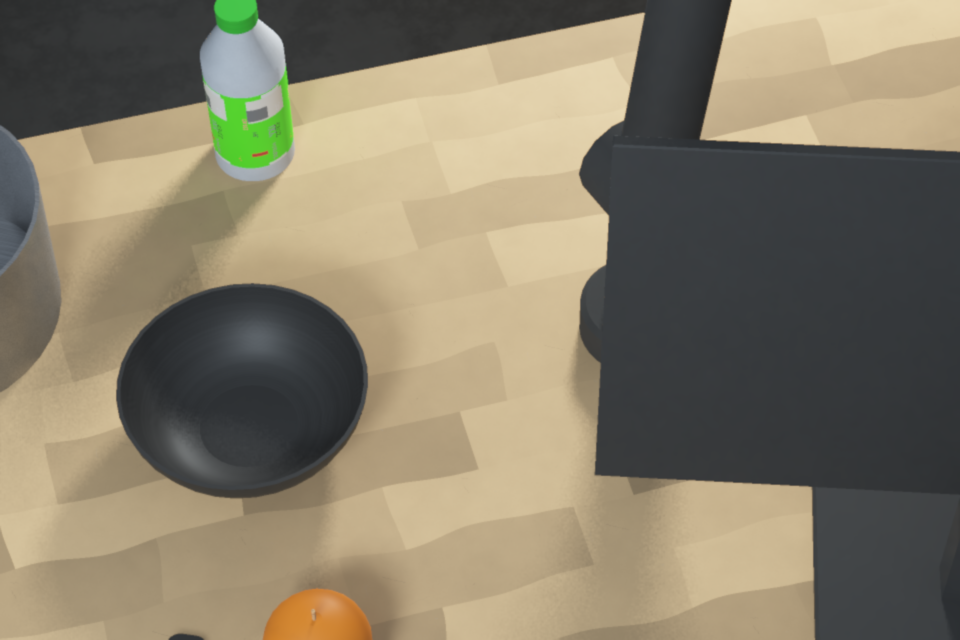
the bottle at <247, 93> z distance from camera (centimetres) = 166
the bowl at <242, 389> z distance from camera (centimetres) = 162
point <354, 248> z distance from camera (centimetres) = 170
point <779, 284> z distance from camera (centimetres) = 129
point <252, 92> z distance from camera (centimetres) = 166
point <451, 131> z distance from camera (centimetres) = 177
